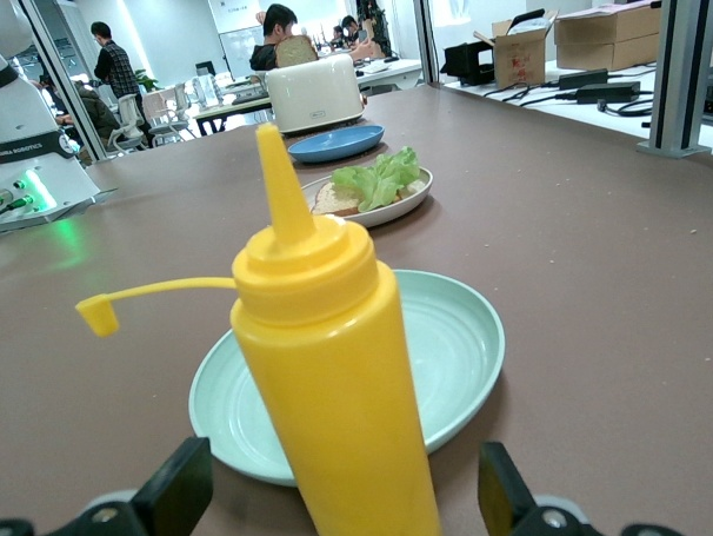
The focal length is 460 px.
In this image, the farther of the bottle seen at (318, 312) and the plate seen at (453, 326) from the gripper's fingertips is the plate.
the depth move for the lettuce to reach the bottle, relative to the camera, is closer
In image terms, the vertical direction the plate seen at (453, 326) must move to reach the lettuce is up.
